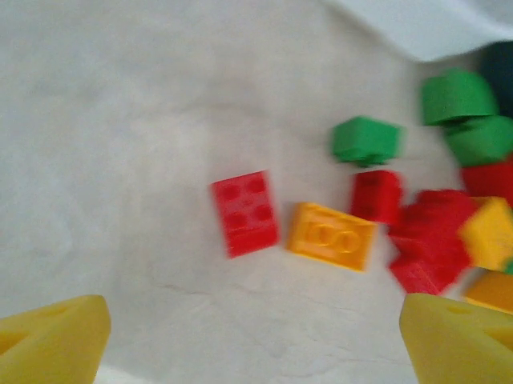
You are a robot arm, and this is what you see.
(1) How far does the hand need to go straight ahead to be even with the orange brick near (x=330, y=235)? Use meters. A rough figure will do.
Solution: about 0.09 meters
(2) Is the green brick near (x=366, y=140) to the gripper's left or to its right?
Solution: right
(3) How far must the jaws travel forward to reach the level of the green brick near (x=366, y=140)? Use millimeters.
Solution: about 111 millimeters
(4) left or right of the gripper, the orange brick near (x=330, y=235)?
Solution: right
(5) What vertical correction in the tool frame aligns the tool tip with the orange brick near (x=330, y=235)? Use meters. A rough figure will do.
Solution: down by 0.03 meters
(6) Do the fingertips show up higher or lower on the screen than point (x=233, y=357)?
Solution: higher
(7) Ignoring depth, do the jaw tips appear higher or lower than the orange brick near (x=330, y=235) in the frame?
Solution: lower
